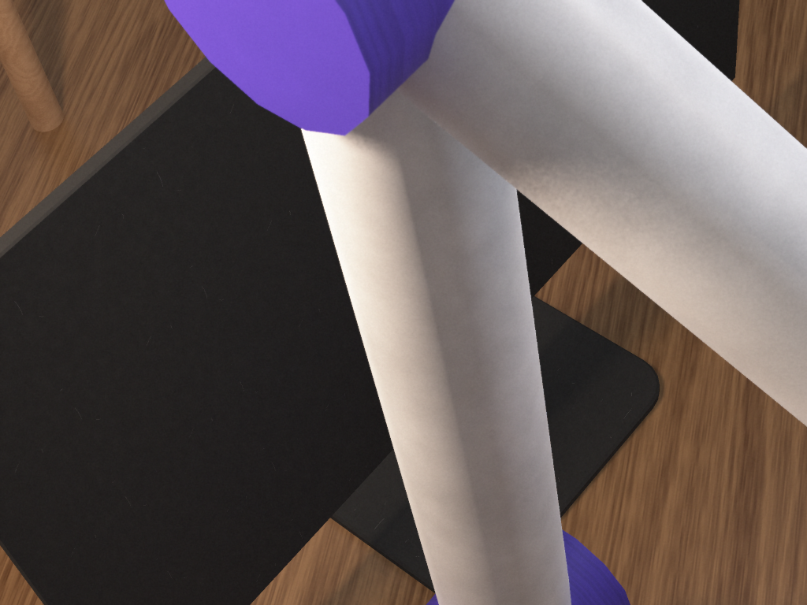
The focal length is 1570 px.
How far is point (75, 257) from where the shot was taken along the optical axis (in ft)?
2.130

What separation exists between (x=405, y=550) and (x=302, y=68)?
0.653 metres

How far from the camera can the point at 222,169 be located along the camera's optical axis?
27.51 inches

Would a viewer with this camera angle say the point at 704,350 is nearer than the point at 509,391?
No

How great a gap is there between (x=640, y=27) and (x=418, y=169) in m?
0.078

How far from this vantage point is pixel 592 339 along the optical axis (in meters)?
1.095

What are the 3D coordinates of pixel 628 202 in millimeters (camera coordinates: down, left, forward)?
(-27, -61, 424)

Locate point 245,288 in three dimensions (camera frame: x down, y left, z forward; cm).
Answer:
(-0.7, 7.6, 75.9)

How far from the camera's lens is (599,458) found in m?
1.040

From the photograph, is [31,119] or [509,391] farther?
[31,119]

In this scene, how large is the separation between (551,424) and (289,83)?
671 millimetres

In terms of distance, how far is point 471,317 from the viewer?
517mm

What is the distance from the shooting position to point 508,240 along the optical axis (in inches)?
19.99

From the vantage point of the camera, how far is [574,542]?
0.758 metres

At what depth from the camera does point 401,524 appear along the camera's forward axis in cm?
103.0

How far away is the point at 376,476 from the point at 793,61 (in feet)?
1.585

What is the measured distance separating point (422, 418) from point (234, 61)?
0.183m

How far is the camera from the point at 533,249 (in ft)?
3.251

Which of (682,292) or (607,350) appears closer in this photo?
(682,292)

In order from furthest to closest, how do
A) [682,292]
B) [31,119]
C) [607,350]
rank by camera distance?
[31,119] > [607,350] > [682,292]

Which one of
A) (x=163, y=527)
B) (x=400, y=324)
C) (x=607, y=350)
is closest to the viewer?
(x=400, y=324)

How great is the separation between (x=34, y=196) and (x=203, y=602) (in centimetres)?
49.2

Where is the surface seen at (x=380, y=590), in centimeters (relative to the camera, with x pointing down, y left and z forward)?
(18.6, 1.5, 101.5)
